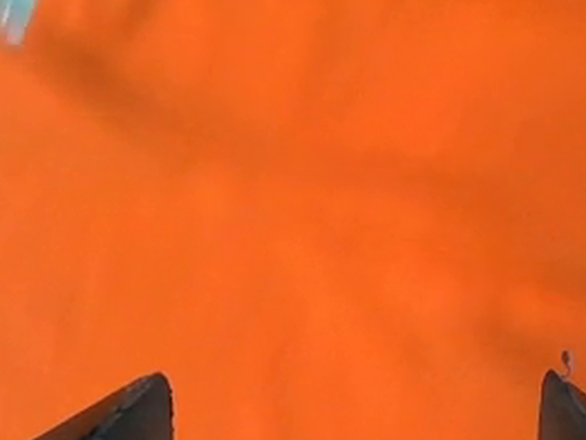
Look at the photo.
the point at [367, 146] depth from viewpoint: 248 mm
the point at [580, 141] depth (from camera): 236 mm
range to the point at [419, 195]: 245 mm
camera range to the point at [231, 59]: 253 mm
estimated depth of the point at [121, 16]: 258 mm
direct distance the point at [222, 157]–the point at [419, 195]: 57 mm
distance from camera to the point at [526, 45]: 237 mm
the point at [231, 59]–the point at [121, 16] distance: 33 mm
